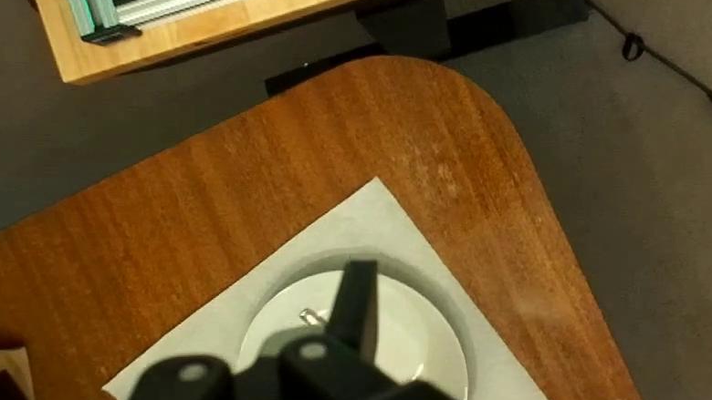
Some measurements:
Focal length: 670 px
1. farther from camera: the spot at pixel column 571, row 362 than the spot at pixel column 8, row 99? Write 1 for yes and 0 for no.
0
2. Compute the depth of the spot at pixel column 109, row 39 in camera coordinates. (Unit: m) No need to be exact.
About 0.61 metres.
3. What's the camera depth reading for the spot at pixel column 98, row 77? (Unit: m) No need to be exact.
0.66 metres.
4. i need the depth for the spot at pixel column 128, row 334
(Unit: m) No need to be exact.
About 0.69 metres.
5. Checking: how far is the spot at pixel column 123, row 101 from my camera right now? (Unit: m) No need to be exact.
About 1.48 metres from the camera.
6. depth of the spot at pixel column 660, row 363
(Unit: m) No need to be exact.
Its depth is about 1.35 metres.
